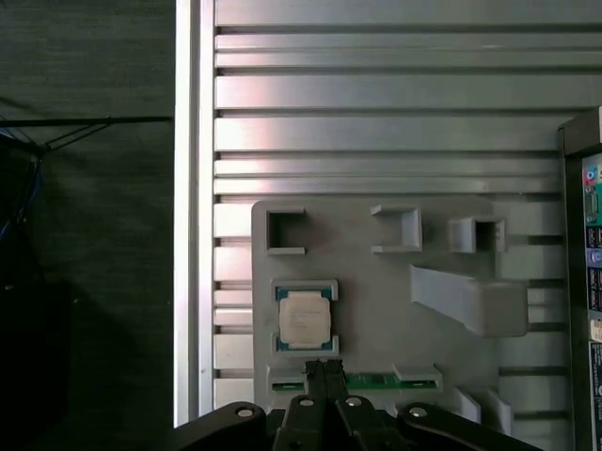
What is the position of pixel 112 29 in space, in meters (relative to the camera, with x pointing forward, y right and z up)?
(1.228, -0.621, 0.665)

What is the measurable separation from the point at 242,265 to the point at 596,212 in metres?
0.306

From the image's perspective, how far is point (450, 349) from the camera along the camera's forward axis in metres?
0.331

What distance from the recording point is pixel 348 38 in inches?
13.70

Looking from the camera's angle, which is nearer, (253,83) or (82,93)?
(253,83)

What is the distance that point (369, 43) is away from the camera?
0.347 metres

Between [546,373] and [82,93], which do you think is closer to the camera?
[546,373]

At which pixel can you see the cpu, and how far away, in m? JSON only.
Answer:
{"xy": [306, 318], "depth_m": 0.317}

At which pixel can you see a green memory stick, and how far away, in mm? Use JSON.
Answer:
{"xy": [372, 381], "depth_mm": 316}

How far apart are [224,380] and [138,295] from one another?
0.944 metres

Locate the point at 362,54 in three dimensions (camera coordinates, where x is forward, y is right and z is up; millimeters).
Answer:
(347, 59, 163)

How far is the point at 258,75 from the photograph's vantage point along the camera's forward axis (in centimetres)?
34.9

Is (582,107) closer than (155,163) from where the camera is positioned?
Yes

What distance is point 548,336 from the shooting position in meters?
0.336

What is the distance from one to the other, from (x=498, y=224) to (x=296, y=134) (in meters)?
0.188

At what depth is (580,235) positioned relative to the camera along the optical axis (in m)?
0.322

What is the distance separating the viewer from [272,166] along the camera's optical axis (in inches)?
13.59

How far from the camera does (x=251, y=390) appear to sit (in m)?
0.336

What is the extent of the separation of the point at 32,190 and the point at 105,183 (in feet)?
0.684
